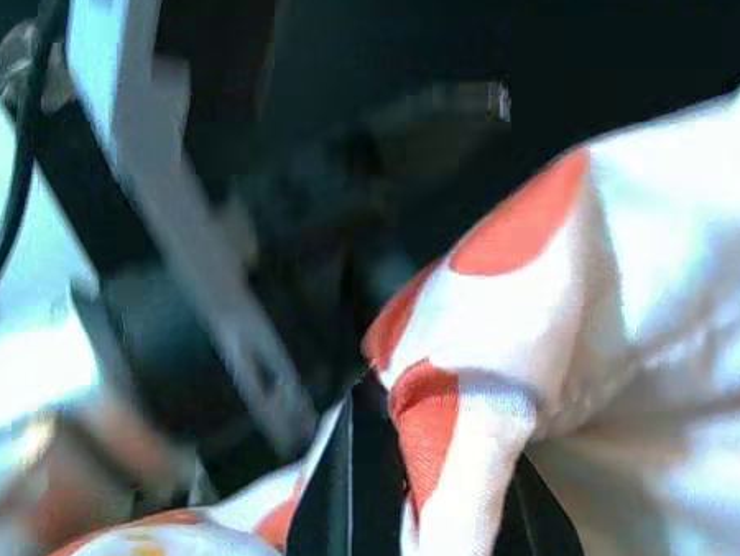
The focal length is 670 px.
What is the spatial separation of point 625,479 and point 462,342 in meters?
0.033

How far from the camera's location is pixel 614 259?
8.0 cm

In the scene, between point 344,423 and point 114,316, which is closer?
point 344,423

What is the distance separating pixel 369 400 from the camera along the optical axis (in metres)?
0.077

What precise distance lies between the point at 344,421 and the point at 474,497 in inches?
0.68

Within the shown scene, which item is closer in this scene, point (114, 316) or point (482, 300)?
point (482, 300)

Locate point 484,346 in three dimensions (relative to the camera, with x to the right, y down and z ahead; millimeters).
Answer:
(12, 8, 74)

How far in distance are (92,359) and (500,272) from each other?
0.110 meters

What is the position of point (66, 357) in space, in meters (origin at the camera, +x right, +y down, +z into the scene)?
(-0.071, 0.019, 0.154)

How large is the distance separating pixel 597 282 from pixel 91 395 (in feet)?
0.394

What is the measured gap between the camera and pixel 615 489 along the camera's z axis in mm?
88

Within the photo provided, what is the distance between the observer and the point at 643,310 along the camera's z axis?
8.0 cm

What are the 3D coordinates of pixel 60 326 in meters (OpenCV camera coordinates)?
(-0.073, 0.011, 0.156)

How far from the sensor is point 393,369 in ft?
0.254

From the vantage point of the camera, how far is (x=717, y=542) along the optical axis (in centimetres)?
8.8

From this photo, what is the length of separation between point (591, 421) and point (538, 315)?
0.021 m

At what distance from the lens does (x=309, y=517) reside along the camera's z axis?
69mm

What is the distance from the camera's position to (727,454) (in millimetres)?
87

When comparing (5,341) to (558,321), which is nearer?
(558,321)

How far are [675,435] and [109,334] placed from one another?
12.1 cm

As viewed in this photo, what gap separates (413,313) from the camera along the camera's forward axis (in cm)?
8.2
